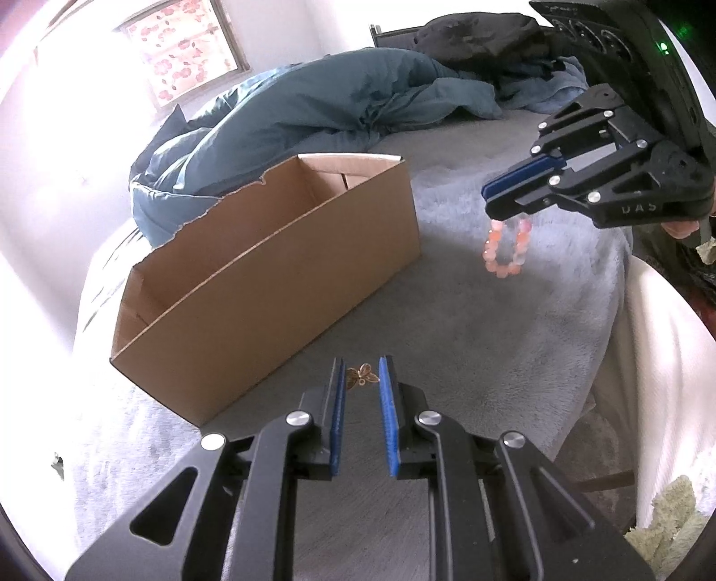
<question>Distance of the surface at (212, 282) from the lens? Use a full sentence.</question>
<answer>The distance from the camera to the surface at (212, 282) is 6.5 in.</answer>
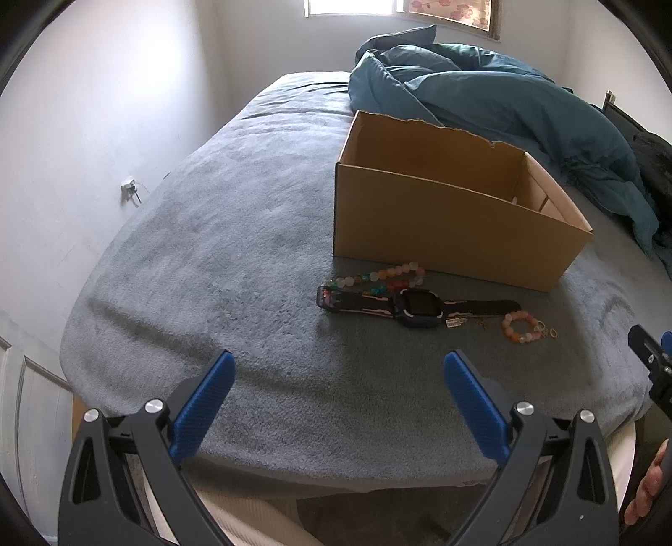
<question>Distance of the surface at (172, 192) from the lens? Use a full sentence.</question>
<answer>The distance from the camera to the surface at (172, 192) is 14.8 in.</answer>
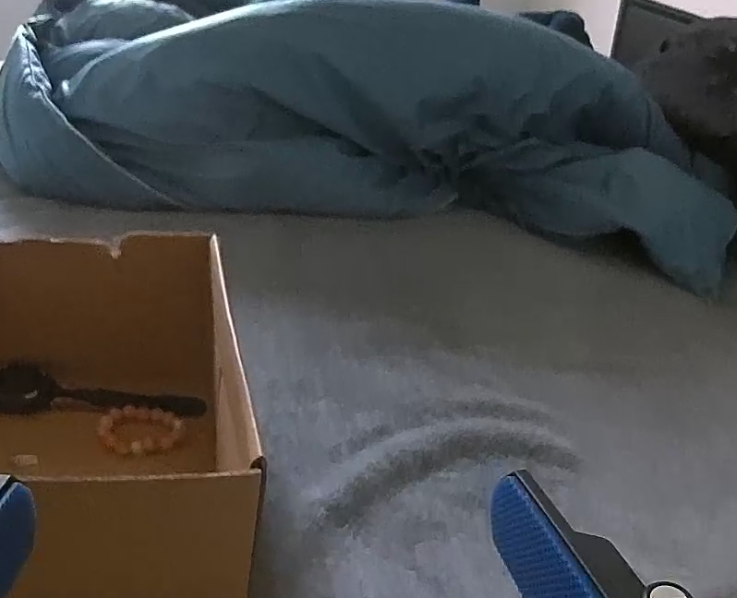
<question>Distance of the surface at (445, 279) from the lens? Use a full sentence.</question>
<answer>The distance from the camera to the surface at (445, 279) is 24.3 in.</answer>
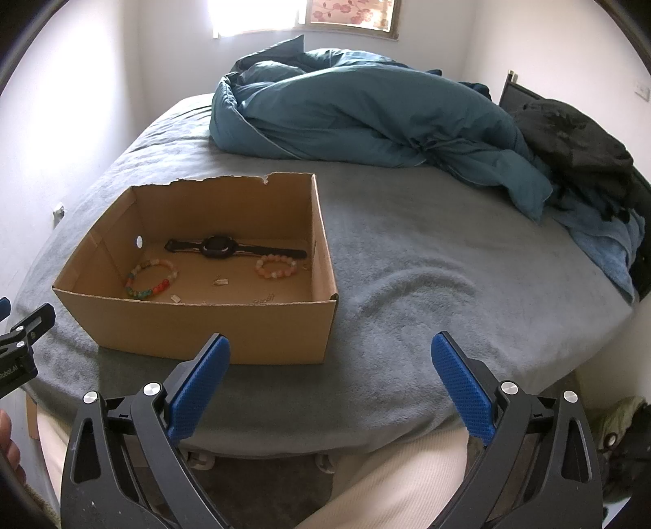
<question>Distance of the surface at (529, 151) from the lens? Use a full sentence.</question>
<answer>The distance from the camera to the surface at (529, 151) is 23.0 in.</answer>
